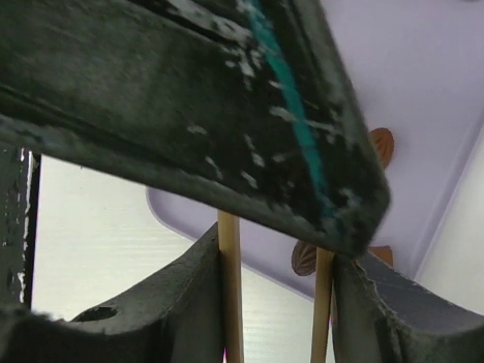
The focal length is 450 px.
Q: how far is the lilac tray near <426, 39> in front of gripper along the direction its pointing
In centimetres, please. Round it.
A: 23 cm.
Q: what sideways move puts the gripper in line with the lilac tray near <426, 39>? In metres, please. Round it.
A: Right: 0.12 m.
